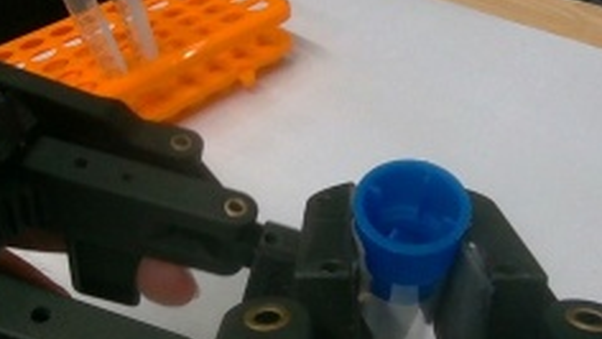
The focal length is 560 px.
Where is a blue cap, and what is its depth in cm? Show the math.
Position in the image: (411, 200)
Opposite edges: (405, 162), (424, 293)
Apparent size = sqrt((424 - 405)**2 + (293 - 162)**2) = 132 px
Real size ~ 2.3 cm
Depth = focal length * real size / apparent size = 560 * 2.3 / 132 = 9.8 cm
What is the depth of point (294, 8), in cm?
48.6
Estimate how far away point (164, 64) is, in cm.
35.2
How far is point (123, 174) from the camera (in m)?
0.13
